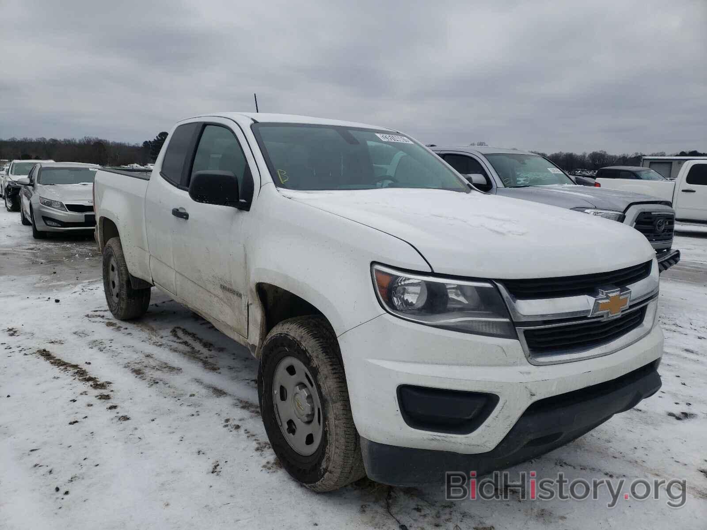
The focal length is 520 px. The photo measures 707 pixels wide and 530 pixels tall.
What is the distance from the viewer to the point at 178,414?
3.16m

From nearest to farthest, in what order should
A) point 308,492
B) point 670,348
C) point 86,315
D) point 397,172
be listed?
1. point 308,492
2. point 397,172
3. point 670,348
4. point 86,315

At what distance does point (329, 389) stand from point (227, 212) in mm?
1345

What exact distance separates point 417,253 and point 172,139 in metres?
2.99

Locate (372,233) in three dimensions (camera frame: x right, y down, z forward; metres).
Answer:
(0.08, -0.12, 2.05)

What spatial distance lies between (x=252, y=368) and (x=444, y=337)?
7.95ft

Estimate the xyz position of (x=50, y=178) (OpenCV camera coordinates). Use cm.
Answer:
(-701, -200, 1202)

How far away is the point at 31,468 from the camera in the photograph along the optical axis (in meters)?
2.57

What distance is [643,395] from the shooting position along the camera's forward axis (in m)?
2.27

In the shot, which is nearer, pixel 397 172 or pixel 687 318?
pixel 397 172

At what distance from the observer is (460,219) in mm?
2281

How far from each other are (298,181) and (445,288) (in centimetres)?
130

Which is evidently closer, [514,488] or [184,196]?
[514,488]

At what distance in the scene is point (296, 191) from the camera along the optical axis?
2758 mm

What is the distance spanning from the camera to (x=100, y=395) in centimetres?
339

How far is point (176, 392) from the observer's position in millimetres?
3467

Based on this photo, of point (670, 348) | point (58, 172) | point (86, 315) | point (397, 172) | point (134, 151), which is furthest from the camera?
point (134, 151)

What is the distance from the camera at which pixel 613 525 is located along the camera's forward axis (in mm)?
2225

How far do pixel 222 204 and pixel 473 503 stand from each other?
1955mm

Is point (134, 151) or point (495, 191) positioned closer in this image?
point (495, 191)

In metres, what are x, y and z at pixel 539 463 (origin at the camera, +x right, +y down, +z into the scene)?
(0.97, 1.04, 2.72)

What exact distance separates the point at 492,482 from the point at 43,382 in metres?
3.00

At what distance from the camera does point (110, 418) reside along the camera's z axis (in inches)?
121
